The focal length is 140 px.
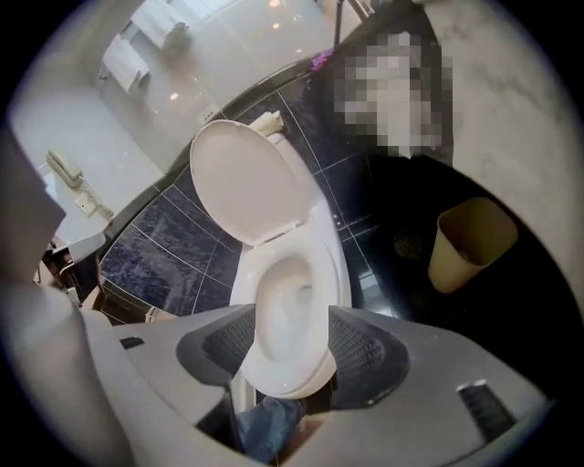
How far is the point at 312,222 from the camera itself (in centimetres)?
47.1

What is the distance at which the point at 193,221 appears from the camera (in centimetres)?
66.3

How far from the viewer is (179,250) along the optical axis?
53.2 centimetres

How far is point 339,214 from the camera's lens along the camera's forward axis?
2.690ft

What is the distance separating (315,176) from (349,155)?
192 mm

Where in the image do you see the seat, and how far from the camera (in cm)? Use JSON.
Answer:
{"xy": [319, 265], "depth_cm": 34.9}

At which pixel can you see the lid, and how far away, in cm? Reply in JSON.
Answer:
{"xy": [245, 187], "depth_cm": 43.3}

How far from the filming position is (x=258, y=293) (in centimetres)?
45.9

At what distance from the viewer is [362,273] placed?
2.152 ft

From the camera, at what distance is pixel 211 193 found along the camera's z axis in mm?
443

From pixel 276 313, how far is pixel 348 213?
684 mm

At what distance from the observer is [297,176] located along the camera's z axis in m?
0.42

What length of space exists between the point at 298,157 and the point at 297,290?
541 millimetres

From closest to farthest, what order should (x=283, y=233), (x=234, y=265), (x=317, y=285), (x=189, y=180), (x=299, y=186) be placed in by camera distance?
1. (x=317, y=285)
2. (x=299, y=186)
3. (x=283, y=233)
4. (x=189, y=180)
5. (x=234, y=265)

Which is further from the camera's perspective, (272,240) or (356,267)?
(356,267)

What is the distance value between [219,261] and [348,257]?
73.4cm

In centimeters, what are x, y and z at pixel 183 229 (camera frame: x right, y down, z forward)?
(-55.1, -4.3, 59.0)

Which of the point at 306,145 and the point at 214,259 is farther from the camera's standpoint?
the point at 214,259

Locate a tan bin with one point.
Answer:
(470, 242)

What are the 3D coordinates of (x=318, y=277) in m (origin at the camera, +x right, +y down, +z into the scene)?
(0.062, 0.099, 0.333)
